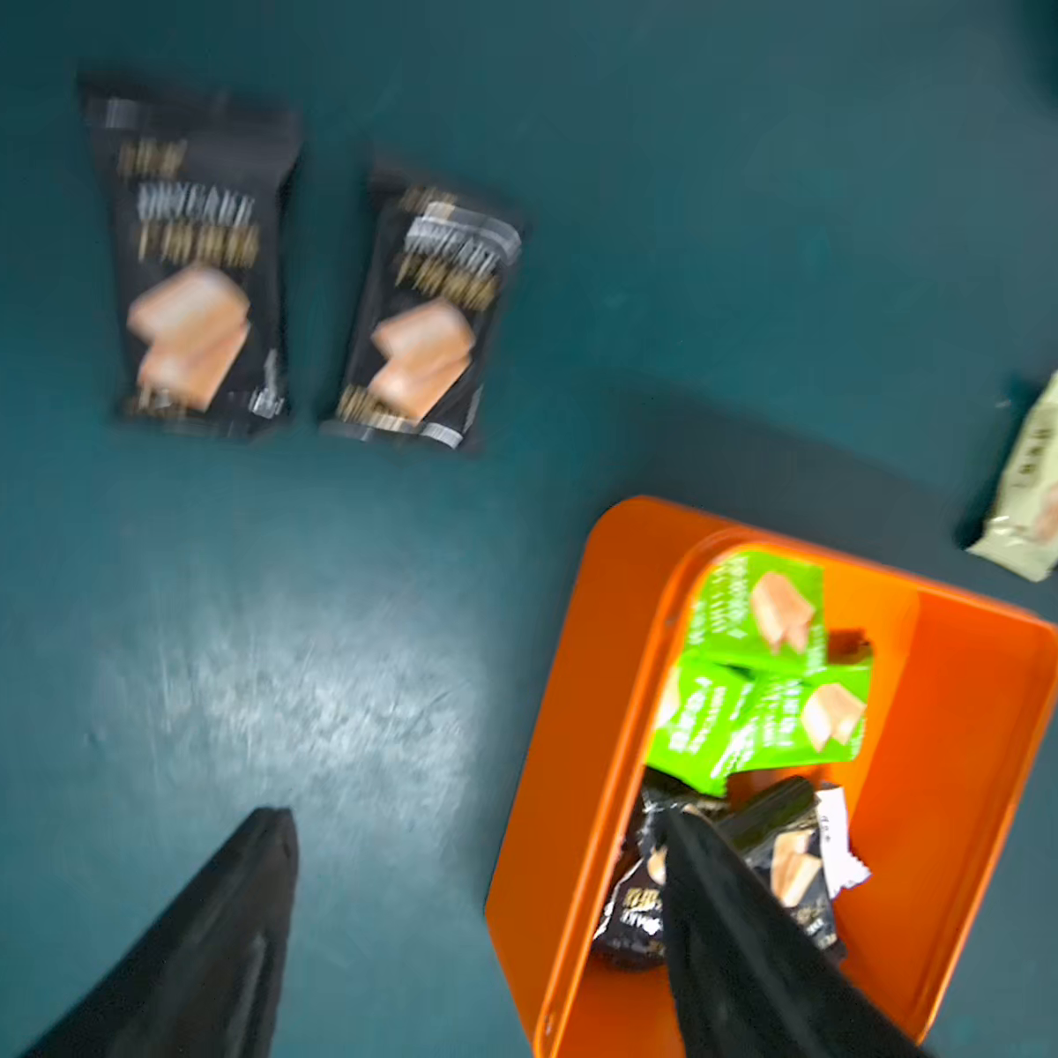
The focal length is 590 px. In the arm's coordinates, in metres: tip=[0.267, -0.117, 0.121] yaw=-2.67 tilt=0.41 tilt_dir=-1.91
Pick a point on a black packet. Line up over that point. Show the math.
Black packet: pixel (196, 160)
Going straight down, the gripper lands at: (378, 612)
Error right in the image ≈ -0.044 m
Error up in the image ≈ 0.122 m
Image right, in the arm's axes = (cos(yaw), sin(yaw)) = (cos(-2.67), sin(-2.67)) = (-0.891, -0.454)
Image up, in the arm's axes = (-sin(yaw), cos(yaw)) = (0.454, -0.891)
Move = error right · image right + error up · image up = -0.044 · (-0.891, -0.454) + 0.122 · (0.454, -0.891) = (0.095, -0.089) m
Target = tip + move = (0.267, -0.117) + (0.095, -0.089) = (0.362, -0.206) m
Length of the move = √(0.095² + (-0.089)²) = 0.130 m
Lined up before moving (within 0.02 m)? 0.130 ≥ 0.02, so no
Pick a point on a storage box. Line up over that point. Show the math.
Storage box: pixel (972, 663)
Going straight down, the gripper lands at: (378, 612)
Error right in the image ≈ 0.249 m
Error up in the image ≈ -0.040 m
Image right, in the arm's axes = (cos(yaw), sin(yaw)) = (cos(-2.67), sin(-2.67)) = (-0.891, -0.454)
Image up, in the arm's axes = (-sin(yaw), cos(yaw)) = (0.454, -0.891)
Move = error right · image right + error up · image up = 0.249 · (-0.891, -0.454) + (-0.040) · (0.454, -0.891) = (-0.240, -0.077) m
Target = tip + move = (0.267, -0.117) + (-0.240, -0.077) = (0.027, -0.194) m
Length of the move = √((-0.240)² + (-0.077)²) = 0.252 m
Lined up before moving (within 0.02 m)? 0.252 ≥ 0.02, so no
